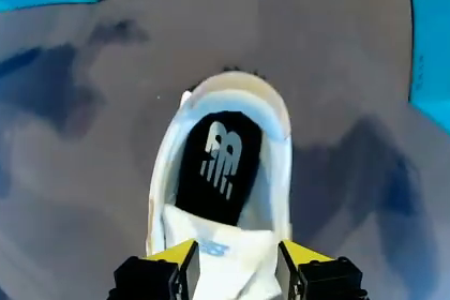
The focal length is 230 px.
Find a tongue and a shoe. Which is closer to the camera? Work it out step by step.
Tongue: pixel (235, 254), depth ≈ 13.2 cm
Shoe: pixel (220, 184), depth ≈ 18.1 cm
Compare the depths: 13.2 < 18.1
Closer: tongue
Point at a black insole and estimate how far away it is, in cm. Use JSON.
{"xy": [220, 162], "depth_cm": 17.8}
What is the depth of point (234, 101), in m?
0.10
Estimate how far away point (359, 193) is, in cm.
24.4
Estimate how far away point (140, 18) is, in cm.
18.9
